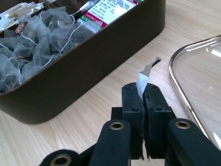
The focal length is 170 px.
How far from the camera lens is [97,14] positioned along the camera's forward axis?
218 millimetres

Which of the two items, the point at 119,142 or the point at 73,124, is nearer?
the point at 119,142

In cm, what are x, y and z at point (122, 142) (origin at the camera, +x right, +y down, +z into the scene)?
(0.4, 2.1, 6.0)

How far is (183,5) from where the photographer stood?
0.27 m

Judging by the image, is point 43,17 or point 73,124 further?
point 43,17

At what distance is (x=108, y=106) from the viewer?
0.643 feet

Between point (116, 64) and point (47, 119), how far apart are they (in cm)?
10.3

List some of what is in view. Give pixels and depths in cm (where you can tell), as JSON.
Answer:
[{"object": "box wall", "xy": [87, 64], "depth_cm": 18.7}, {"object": "small white packet", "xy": [145, 73]}]

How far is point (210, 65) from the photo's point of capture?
19.4cm

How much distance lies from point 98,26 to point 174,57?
100mm

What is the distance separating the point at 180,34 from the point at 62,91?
0.17 m

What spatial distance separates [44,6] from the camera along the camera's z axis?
253 millimetres

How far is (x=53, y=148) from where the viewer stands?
0.18m

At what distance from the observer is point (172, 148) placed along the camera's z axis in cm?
6.6

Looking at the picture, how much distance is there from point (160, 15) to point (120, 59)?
0.08 meters

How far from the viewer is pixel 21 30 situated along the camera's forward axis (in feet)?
0.71

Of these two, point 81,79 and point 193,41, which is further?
point 193,41

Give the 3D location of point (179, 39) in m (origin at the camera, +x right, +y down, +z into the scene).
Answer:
(0.095, -0.059, 0.230)
